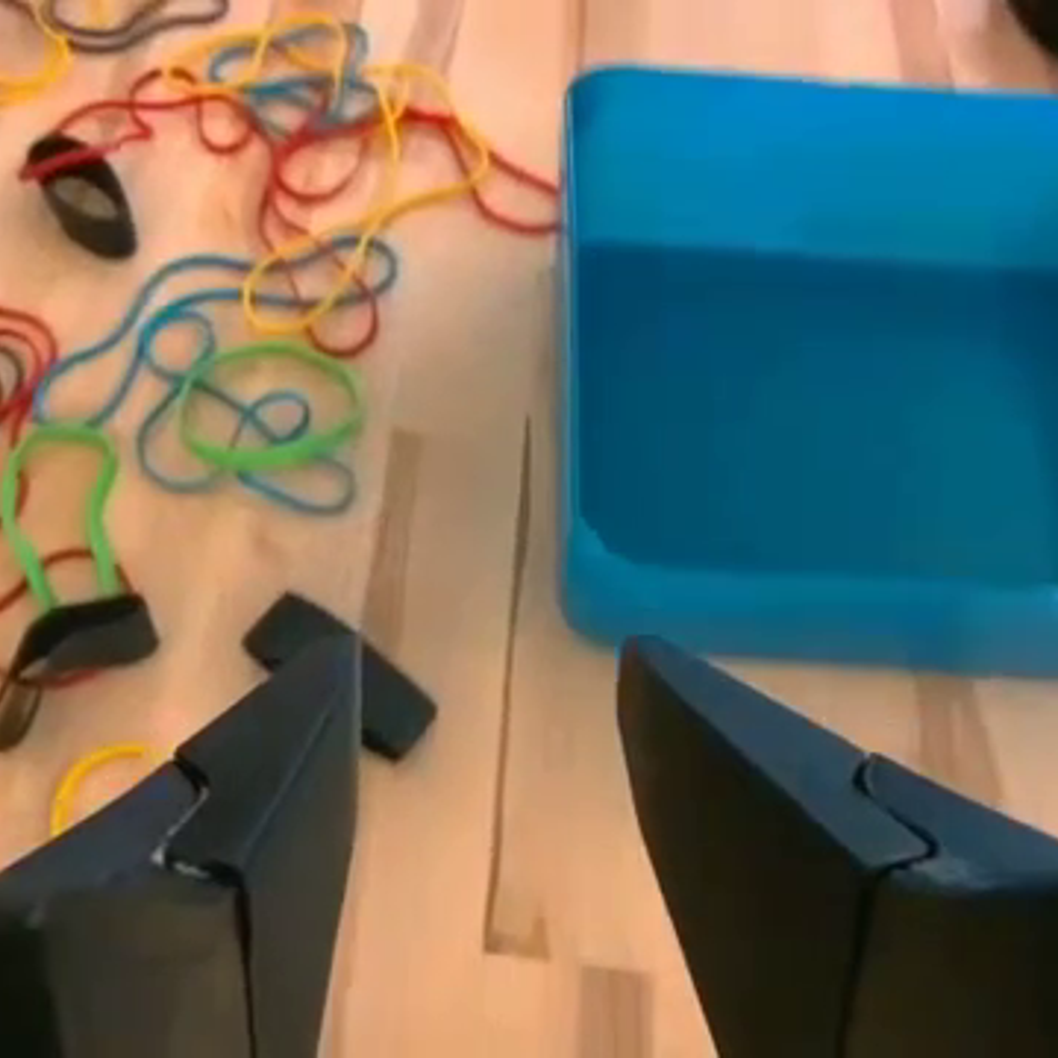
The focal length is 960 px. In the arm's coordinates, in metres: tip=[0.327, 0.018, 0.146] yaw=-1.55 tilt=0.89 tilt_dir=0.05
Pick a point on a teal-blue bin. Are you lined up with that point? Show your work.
Teal-blue bin: at (965, 321)
Where the gripper would land if it went straight down: (476, 911)
Gap right in the image ≈ 0.183 m
Gap up in the image ≈ 0.203 m
Image right, in the arm's axes = (cos(yaw), sin(yaw)) = (cos(-1.55), sin(-1.55)) = (0.021, -1.000)
Image up, in the arm's axes = (-sin(yaw), cos(yaw)) = (1.000, 0.021)
Move = gap right × image right + gap up × image up = 0.183 × (0.021, -1.000) + 0.203 × (1.000, 0.021) = (0.207, -0.179) m
New position = tip + move = (0.327, 0.018) + (0.207, -0.179) = (0.534, -0.161) m
Distance to move = √(0.207² + (-0.179)²) = 0.274 m
Lined up (within 0.02 m)? 0.274 ≥ 0.02, so no
